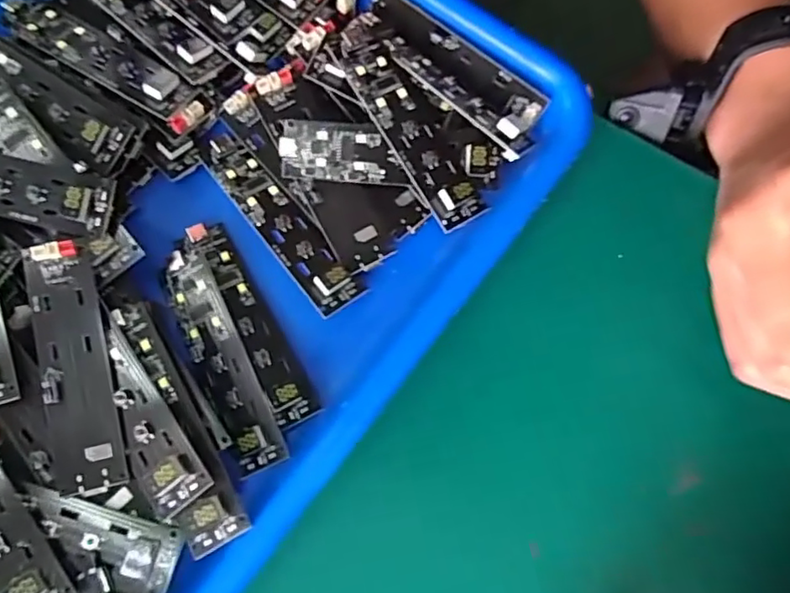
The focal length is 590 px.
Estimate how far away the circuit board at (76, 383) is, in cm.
21.1
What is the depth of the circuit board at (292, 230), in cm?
24.7
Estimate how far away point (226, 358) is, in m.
0.228
